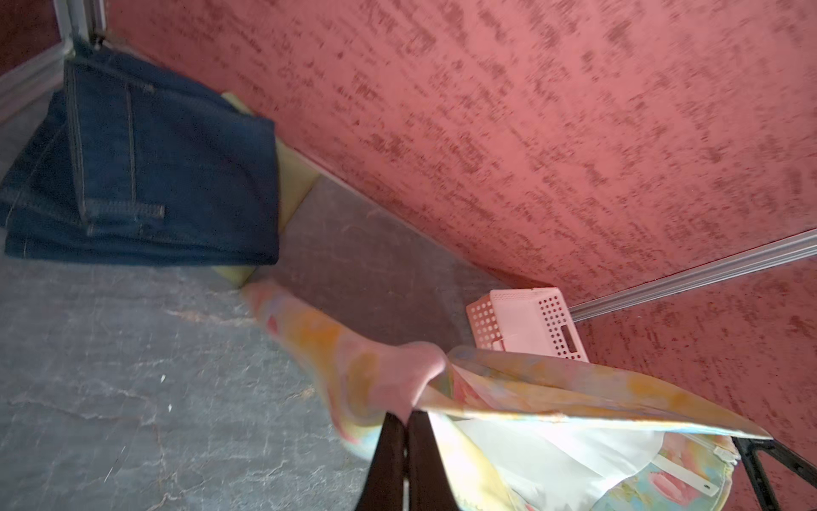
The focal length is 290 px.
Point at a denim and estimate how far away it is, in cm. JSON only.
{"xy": [143, 174], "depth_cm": 30.3}
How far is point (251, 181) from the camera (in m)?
0.379
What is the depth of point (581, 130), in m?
0.453
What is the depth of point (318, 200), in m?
0.515
